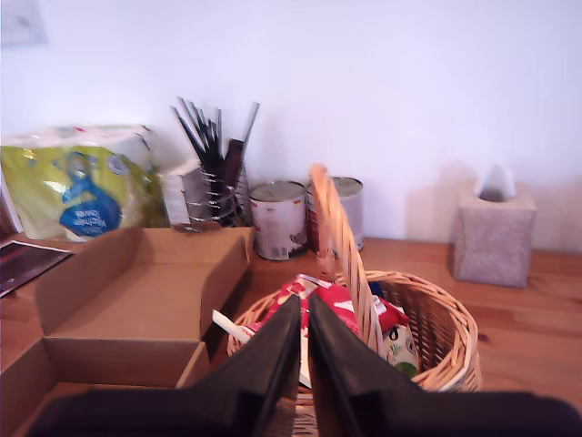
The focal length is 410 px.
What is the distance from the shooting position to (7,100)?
0.90m

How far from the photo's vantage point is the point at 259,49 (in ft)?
2.28

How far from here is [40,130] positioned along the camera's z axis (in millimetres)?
886

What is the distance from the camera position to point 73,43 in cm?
79.1

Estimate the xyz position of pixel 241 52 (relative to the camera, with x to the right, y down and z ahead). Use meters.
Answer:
(-0.095, -0.288, 0.706)

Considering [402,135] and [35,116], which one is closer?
[402,135]

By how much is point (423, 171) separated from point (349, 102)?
0.17 m

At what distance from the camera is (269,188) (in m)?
0.75

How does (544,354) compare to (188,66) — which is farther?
(188,66)

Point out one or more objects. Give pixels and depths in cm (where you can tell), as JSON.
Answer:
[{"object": "red-and-white bag", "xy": [332, 300]}, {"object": "woven basket", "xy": [446, 328], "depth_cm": 39.4}]

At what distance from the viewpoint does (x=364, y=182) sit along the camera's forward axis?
0.75m

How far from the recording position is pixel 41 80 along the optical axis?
85.0 centimetres

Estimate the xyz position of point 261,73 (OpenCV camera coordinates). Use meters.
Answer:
(-0.062, -0.254, 0.712)

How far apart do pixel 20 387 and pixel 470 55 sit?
0.72 meters

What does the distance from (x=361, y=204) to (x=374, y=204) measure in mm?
57

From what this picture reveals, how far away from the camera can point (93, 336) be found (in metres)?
0.47

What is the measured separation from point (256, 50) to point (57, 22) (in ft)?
1.33

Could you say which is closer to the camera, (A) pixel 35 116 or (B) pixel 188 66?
(B) pixel 188 66
